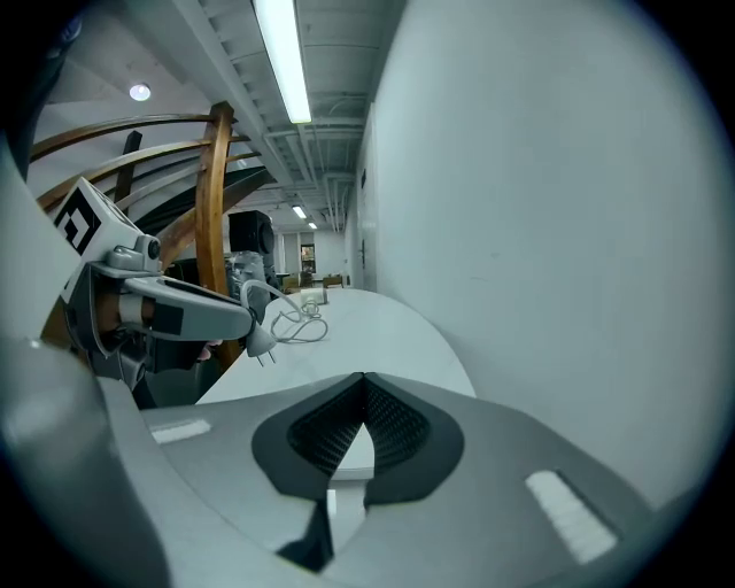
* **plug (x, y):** (262,341)
